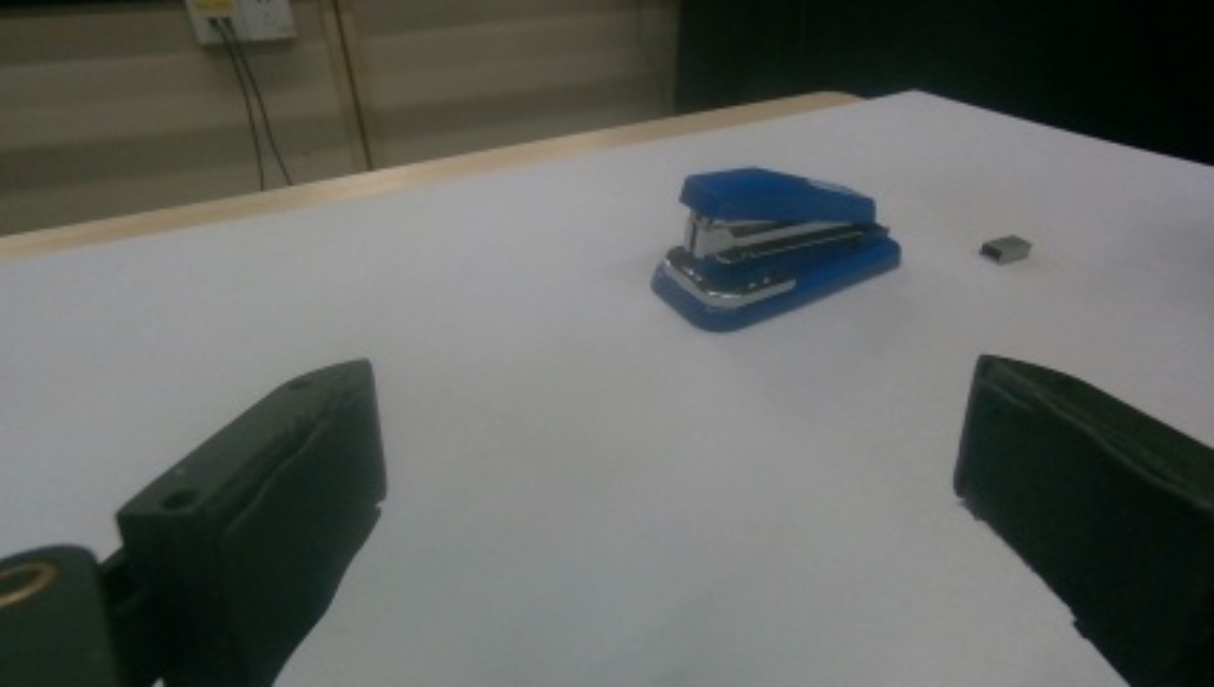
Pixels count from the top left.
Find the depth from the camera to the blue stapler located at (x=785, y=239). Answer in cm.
30.1
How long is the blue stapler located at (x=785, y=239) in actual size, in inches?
4.5
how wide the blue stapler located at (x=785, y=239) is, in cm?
6.8
